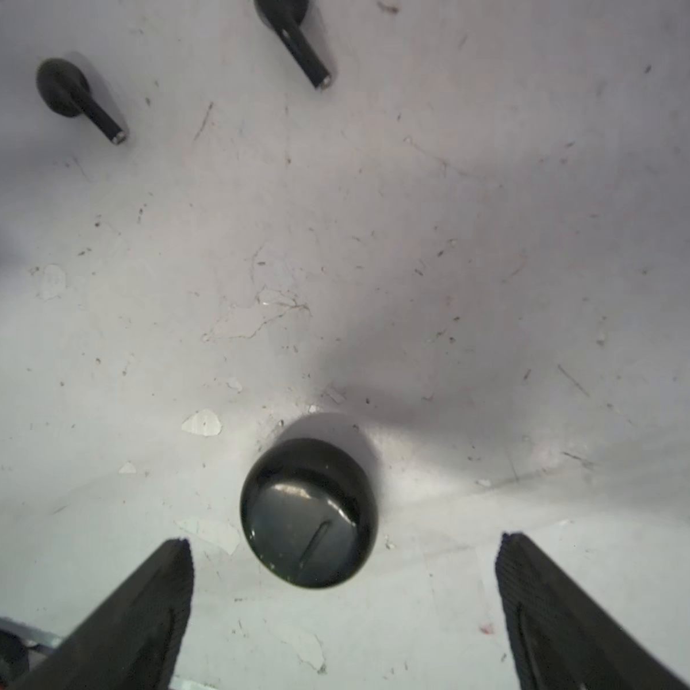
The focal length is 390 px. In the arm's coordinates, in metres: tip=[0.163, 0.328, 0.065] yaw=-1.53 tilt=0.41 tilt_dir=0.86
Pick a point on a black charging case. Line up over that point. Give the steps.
Black charging case: at (309, 513)
Where the gripper would land: (375, 458)
Offset right in the picture ≈ -0.017 m
Offset up in the picture ≈ -0.011 m
Picture right, in the arm's axes = (cos(yaw), sin(yaw)) = (cos(-1.53), sin(-1.53)) = (0.041, -0.999)
Picture up, in the arm's axes = (-sin(yaw), cos(yaw)) = (0.999, 0.041)
Move = offset right · picture right + offset up · picture up = -0.017 · (0.041, -0.999) + (-0.011) · (0.999, 0.041) = (-0.012, 0.017) m
New position = tip + move = (0.163, 0.328) + (-0.012, 0.017) = (0.151, 0.345) m
Distance to move = √((-0.012)² + 0.017²) = 0.021 m
Lined up before the move (within 0.02 m)? 0.021 ≥ 0.02, so no
